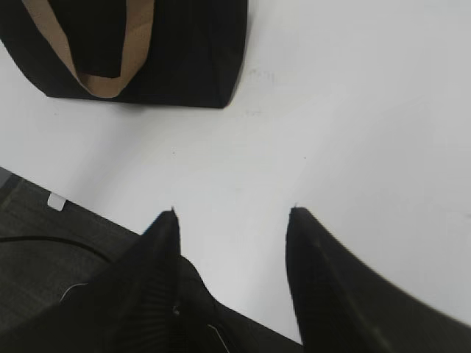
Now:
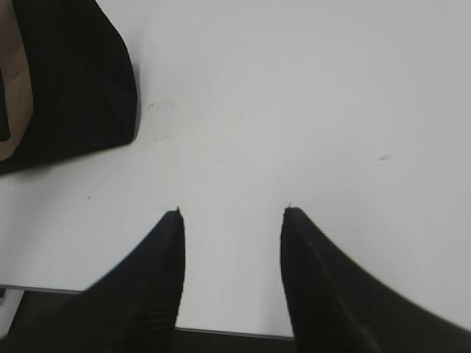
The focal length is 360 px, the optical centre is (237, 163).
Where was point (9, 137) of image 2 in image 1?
[119, 76]
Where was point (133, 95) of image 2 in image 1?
[239, 58]
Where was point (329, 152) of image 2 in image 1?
[417, 191]
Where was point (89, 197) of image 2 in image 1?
[174, 152]
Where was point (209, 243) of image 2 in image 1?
[271, 239]
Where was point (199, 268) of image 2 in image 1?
[255, 259]
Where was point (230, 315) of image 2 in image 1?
[272, 312]
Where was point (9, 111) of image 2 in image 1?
[125, 56]
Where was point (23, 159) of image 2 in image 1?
[125, 96]
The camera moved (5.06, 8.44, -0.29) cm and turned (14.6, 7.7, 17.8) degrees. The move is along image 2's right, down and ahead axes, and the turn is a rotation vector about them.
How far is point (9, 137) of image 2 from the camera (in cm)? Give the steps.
Same point in image 1: (119, 76)
Lens distortion: small
Without the rotation = (119, 76) rotated by (-14.6, -7.7, -17.8) degrees = (58, 215)
Parallax in y = 215 - 137 = 78 px
Pixels from centre = 215 - 163 = 52 px
Depth = (focal length * move down - pixels from centre * move ahead) / parallax = (360 * 8.44 - 52 * (-0.29)) / 78 = (3038.4 - (-15.08)) / 78 = 3053.48 / 78 = 39.1 cm
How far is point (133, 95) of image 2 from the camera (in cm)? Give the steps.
Same point in image 1: (239, 58)
Lens distortion: small
Without the rotation = (239, 58) rotated by (-14.6, -7.7, -17.8) degrees = (174, 162)
Parallax in y = 162 - 95 = 67 px
Pixels from centre = 162 - 163 = -1 px
Depth = (focal length * move down - pixels from centre * move ahead) / parallax = (360 * 8.44 - (-1) * (-0.29)) / 67 = (3038.4 - 0.29) / 67 = 3038.11 / 67 = 45.3 cm
